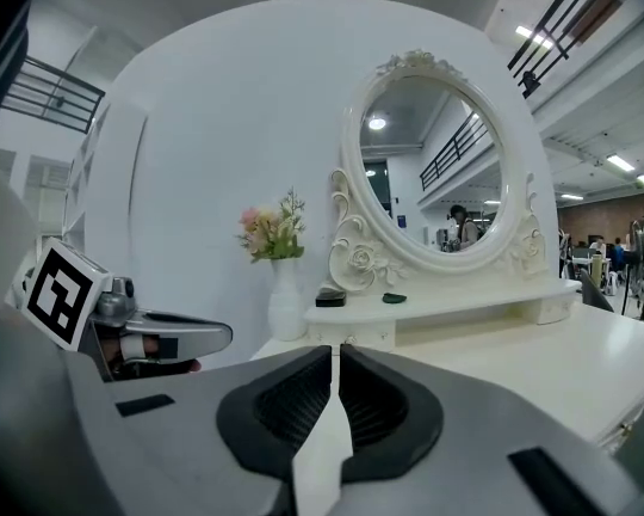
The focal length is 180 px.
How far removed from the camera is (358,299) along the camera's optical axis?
0.413 m

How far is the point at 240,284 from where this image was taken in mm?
551

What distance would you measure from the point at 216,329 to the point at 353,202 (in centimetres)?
38.4

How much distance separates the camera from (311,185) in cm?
49.2

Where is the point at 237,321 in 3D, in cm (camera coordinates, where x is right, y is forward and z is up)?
(-28.0, 55.8, -21.0)

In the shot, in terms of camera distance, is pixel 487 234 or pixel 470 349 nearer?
pixel 470 349

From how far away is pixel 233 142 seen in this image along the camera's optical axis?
0.520m

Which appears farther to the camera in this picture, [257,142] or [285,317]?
[257,142]

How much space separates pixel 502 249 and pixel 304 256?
547 mm

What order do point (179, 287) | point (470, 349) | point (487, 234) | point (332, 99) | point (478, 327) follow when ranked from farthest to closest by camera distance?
1. point (179, 287)
2. point (332, 99)
3. point (487, 234)
4. point (478, 327)
5. point (470, 349)

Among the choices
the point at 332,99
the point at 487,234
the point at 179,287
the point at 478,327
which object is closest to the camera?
the point at 478,327

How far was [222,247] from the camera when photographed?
1.825 ft

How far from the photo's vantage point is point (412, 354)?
1.012 feet

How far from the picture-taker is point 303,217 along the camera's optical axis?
0.502 meters

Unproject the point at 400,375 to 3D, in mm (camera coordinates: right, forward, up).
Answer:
(30, 61, -47)

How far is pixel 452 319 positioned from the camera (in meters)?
0.380

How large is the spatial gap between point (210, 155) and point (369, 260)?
0.632 metres

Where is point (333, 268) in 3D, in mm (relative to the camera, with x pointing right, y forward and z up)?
(28, 445, -25)

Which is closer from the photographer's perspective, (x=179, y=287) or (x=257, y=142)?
(x=257, y=142)

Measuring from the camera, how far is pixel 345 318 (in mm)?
320

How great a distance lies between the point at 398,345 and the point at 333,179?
42.1cm

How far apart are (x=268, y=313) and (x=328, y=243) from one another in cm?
24.0

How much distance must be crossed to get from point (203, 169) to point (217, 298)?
450 mm
